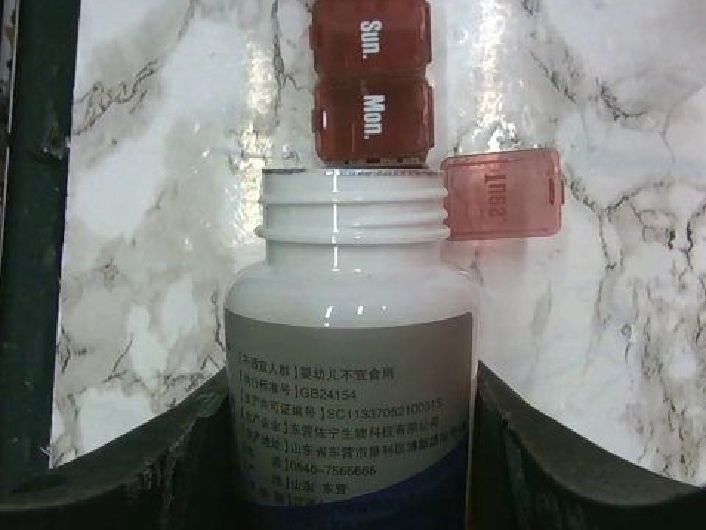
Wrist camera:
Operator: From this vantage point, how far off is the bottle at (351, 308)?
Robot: Roughly 97 millimeters.
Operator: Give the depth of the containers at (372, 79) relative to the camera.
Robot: Its depth is about 196 millimeters.
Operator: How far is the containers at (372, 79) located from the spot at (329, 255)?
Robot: approx 112 millimeters
